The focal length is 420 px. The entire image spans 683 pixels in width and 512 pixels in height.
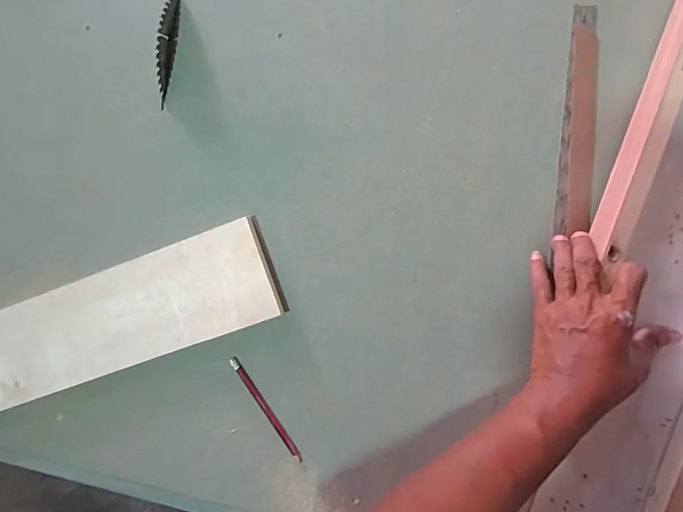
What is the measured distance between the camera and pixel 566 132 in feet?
1.552

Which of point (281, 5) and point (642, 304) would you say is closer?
point (642, 304)

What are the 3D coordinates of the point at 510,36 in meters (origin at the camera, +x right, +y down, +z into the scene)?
(0.183, -0.240, 0.475)

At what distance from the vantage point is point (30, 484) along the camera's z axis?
1485mm

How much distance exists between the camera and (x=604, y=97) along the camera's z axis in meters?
0.469

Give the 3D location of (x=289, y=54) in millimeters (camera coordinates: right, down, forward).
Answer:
(-62, -238, 491)

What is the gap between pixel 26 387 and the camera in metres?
0.516

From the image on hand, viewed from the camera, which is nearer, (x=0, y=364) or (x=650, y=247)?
(x=650, y=247)

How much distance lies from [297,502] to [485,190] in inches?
16.95

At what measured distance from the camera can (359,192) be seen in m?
0.492

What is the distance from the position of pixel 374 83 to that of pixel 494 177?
0.562 feet

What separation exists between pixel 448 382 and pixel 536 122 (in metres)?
0.303

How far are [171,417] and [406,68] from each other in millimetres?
509

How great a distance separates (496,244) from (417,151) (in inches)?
5.35

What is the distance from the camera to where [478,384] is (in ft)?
1.588

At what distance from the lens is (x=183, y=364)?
1.658 feet

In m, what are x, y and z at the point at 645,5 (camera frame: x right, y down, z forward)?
(0.313, -0.260, 0.463)

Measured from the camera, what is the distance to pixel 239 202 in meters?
0.500

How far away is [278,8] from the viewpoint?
1.614ft

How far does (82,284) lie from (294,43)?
1.292ft
